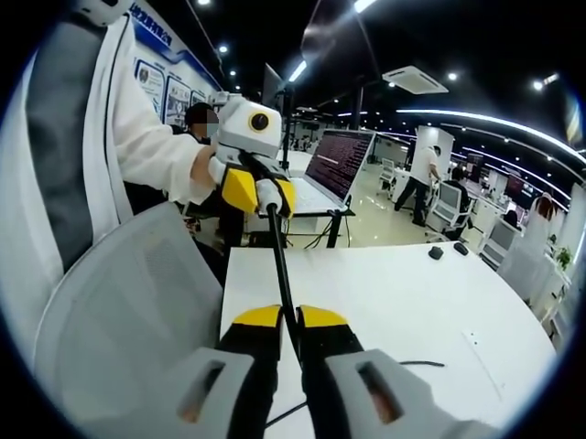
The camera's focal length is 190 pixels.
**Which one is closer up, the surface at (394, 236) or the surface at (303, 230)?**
the surface at (303, 230)

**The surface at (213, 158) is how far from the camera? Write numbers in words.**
one hundred eighty-five millimetres

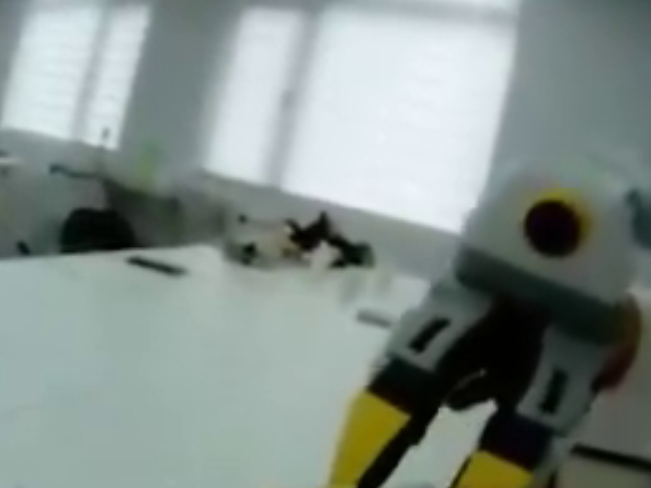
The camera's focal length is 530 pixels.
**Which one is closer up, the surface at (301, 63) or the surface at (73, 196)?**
the surface at (73, 196)

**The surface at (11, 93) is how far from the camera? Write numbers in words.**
three thousand six hundred thirteen millimetres

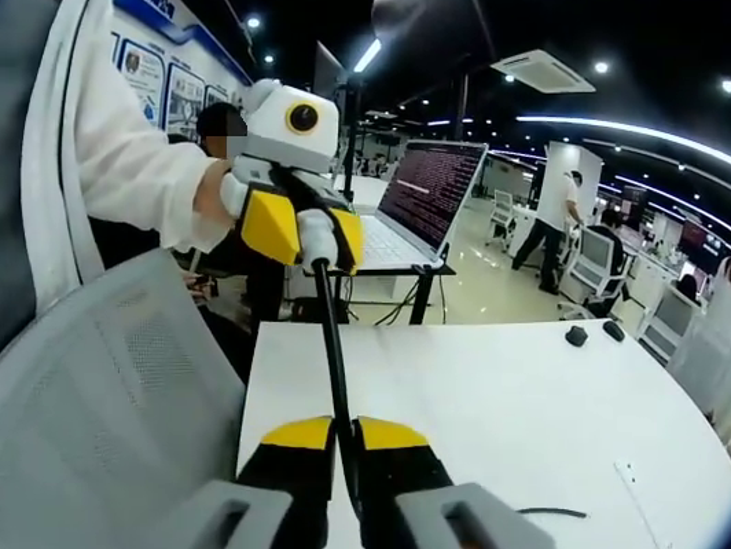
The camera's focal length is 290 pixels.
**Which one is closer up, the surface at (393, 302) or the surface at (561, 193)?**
the surface at (393, 302)

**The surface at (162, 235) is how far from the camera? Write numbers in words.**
two hundred fifty-seven millimetres

